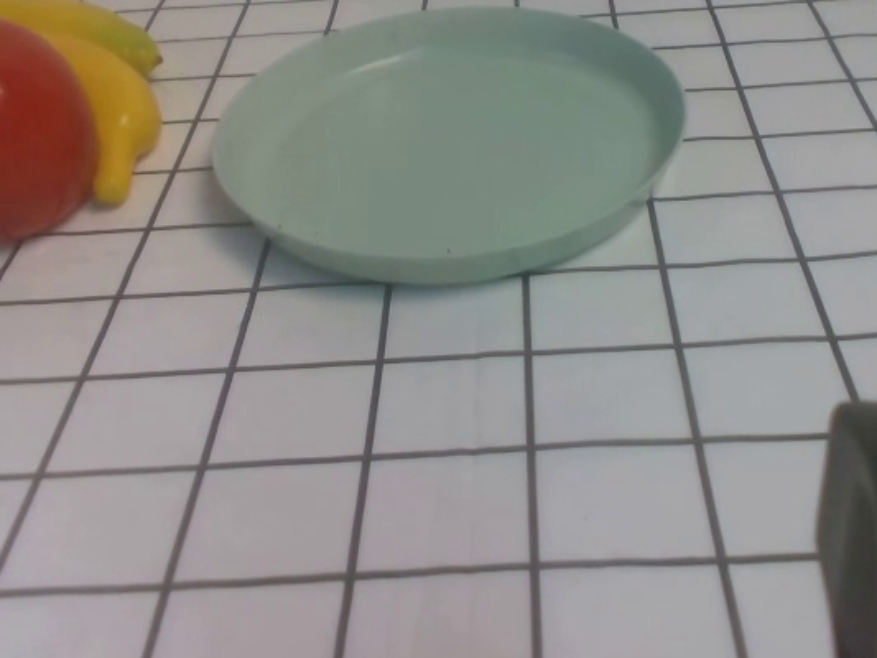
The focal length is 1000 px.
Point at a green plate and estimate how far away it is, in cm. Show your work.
Pixel: (446, 143)
Edges: (213, 147), (678, 147)
Size in the image = 678 − 213 = 465 px
True size ≈ 18.2 cm
Depth = focal length × true size / size in the image = 1000 × 18.2 / 465 = 39.1 cm
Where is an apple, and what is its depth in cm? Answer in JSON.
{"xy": [37, 125], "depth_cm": 35.0}
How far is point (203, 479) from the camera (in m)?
0.288
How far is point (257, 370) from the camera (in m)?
0.321
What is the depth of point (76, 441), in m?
0.302
